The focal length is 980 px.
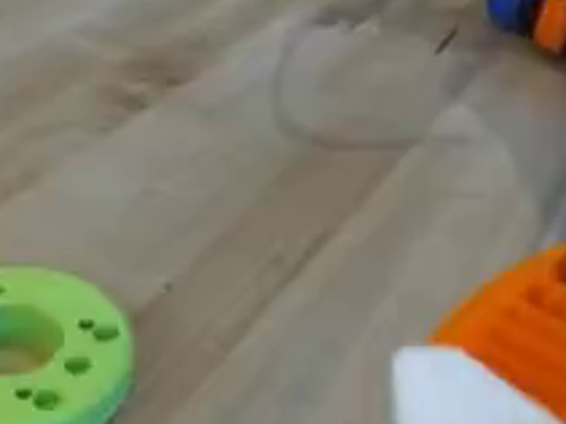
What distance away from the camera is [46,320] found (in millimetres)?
380

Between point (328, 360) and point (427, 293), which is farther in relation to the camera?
point (427, 293)

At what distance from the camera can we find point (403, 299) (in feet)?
1.439

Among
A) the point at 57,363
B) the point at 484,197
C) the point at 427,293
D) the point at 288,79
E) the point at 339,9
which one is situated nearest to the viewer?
the point at 57,363

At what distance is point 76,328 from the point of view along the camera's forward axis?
1.225 ft

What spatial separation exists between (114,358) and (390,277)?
14.4 centimetres

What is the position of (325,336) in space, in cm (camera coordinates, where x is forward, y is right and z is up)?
(41.3, 1.9, -5.3)

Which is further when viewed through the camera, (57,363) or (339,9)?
(339,9)

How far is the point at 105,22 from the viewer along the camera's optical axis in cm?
63.0

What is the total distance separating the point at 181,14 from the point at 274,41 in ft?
0.216

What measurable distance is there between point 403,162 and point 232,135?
9.5 centimetres

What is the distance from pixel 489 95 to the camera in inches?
24.06

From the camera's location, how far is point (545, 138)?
1.884 feet

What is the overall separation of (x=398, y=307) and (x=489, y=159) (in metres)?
0.148

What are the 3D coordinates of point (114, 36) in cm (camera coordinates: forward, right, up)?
(61.3, -10.3, 10.9)

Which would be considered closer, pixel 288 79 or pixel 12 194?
pixel 12 194

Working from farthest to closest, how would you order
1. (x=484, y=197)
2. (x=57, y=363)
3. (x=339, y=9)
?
1. (x=339, y=9)
2. (x=484, y=197)
3. (x=57, y=363)

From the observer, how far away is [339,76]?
0.606m

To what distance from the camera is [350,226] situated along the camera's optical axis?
1.577ft

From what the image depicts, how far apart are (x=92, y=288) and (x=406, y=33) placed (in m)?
0.355

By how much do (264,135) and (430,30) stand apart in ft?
0.653

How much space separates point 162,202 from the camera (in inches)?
18.80

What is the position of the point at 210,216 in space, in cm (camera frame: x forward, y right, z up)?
(47.4, -3.4, -0.2)
